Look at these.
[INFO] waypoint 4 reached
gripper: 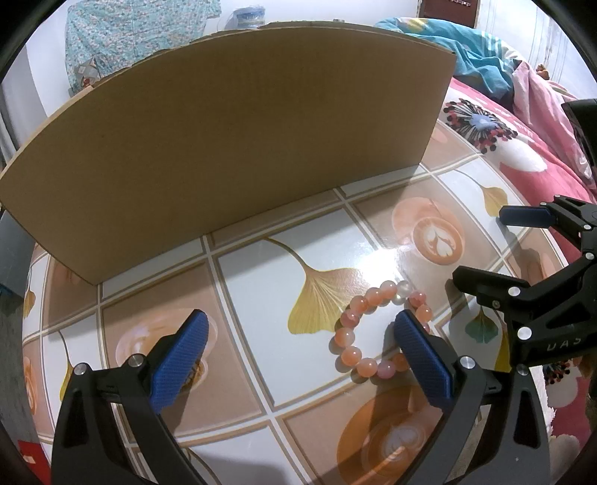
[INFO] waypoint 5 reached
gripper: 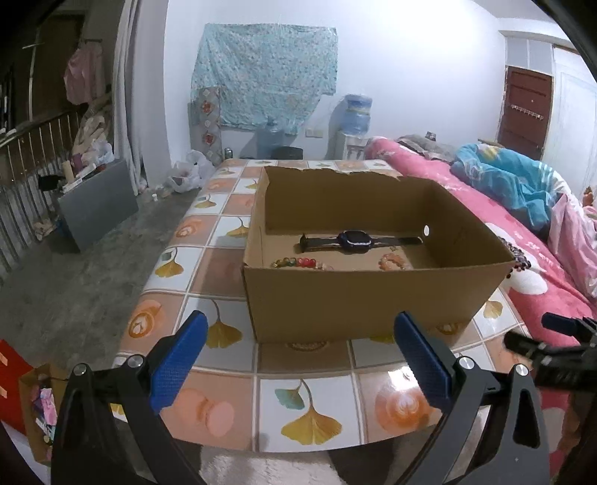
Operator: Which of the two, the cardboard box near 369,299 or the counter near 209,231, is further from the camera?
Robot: The counter.
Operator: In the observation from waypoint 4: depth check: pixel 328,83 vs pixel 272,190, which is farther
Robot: Pixel 272,190.
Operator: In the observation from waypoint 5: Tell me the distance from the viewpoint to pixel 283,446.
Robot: ~0.144 m.
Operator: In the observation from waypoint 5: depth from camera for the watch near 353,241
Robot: ~0.345 m.
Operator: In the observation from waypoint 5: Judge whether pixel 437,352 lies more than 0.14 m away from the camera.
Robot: No.
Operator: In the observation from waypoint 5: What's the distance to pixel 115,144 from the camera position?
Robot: ~1.139 m.
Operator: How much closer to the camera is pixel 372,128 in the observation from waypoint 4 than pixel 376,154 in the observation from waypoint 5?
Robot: 0.780 m.
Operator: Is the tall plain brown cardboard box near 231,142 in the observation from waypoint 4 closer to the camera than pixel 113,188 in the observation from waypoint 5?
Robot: Yes.
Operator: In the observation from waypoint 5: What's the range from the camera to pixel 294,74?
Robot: ~1.605 m.
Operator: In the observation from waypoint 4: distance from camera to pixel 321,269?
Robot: ~0.128 m.
